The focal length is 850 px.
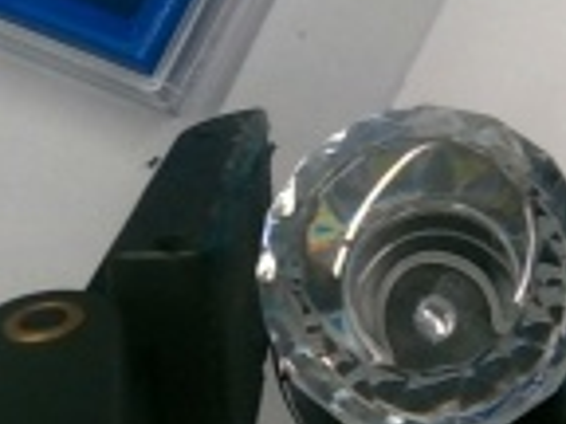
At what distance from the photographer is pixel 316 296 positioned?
0.10m

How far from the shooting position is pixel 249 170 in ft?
0.34

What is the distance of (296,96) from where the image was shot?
163 mm

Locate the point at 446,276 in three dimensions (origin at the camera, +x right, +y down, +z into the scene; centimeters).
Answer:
(1.9, 0.7, 9.6)

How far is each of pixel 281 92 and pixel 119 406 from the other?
4.08 inches

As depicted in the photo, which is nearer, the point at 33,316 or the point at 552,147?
the point at 33,316

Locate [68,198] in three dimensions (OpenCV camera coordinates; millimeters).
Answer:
(-40, -2, 167)

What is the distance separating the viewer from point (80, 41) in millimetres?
157

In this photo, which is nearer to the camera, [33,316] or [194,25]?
[33,316]

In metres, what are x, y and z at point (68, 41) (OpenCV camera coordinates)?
(-0.038, -0.031, 0.159)

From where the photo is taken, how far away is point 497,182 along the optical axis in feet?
0.32

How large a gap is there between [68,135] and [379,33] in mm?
63

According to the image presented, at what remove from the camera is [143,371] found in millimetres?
84

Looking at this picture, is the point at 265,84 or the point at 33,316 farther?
the point at 265,84

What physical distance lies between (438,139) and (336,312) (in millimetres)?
24

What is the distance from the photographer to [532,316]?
92mm

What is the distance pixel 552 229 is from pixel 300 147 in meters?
0.07

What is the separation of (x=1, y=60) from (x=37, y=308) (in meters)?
0.11

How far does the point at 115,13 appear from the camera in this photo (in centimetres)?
15.8

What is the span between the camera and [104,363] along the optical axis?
73 mm
